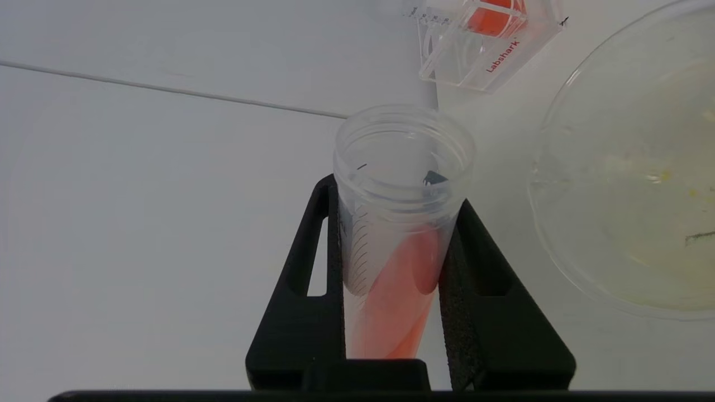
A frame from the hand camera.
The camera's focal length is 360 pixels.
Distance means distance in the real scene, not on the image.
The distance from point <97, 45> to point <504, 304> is 18 inches.
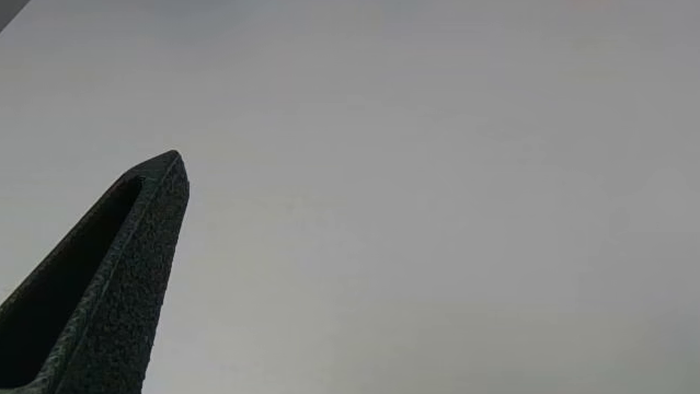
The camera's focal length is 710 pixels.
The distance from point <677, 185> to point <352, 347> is 7 inches.
